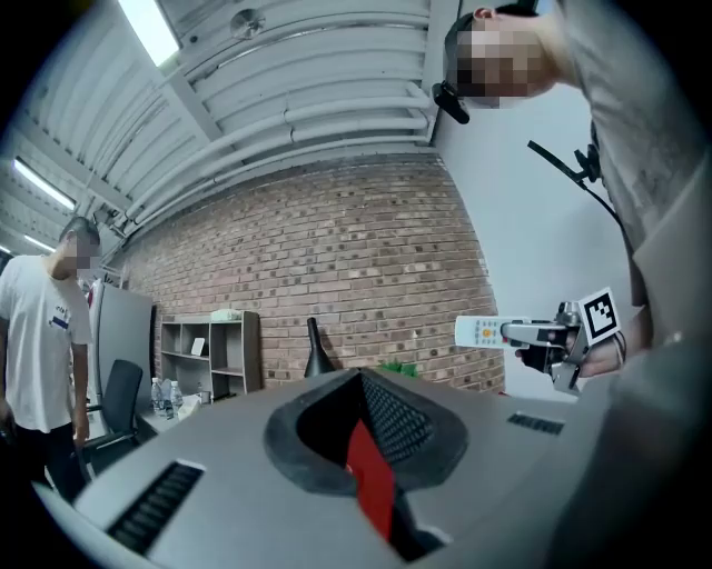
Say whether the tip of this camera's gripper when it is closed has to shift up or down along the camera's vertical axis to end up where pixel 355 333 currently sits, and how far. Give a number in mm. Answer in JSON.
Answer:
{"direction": "down", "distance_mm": 208}

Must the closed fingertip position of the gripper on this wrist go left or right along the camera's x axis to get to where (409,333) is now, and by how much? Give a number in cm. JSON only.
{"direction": "right", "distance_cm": 27.0}

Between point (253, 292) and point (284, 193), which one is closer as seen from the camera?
point (253, 292)

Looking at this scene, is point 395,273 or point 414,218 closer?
point 395,273

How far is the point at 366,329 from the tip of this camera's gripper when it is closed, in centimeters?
77.4

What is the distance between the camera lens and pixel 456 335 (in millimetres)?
282

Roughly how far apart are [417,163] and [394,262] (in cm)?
92.9

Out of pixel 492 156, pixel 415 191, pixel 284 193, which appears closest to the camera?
pixel 492 156

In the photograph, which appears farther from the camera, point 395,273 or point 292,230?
point 292,230

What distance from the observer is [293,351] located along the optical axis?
85.6cm

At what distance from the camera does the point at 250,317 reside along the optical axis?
33.24 inches

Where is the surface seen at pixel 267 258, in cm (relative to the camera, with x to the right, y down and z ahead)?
(-58.3, -17.0, 101.6)

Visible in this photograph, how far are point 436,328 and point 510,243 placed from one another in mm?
613

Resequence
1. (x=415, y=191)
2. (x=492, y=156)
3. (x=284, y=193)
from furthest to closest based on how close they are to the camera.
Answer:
(x=284, y=193), (x=415, y=191), (x=492, y=156)

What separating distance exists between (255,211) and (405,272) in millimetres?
1203

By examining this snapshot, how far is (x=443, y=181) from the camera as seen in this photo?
108.5cm

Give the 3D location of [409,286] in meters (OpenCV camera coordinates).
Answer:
(0.293, 0.010, 0.900)

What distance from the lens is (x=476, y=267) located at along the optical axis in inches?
35.40

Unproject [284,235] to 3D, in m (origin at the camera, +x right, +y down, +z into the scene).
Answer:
(-0.487, -0.332, 1.050)

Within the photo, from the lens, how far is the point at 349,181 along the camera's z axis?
44.56 inches

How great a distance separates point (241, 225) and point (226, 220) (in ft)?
0.723

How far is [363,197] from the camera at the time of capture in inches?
42.57

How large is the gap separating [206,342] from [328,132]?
168.5 centimetres

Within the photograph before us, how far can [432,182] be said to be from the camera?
108.6 centimetres

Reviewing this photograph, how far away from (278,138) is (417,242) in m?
1.265

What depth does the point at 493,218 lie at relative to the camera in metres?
0.786

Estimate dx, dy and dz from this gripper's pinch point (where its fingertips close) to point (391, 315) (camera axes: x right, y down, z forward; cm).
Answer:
(17.3, 11.0, 75.8)
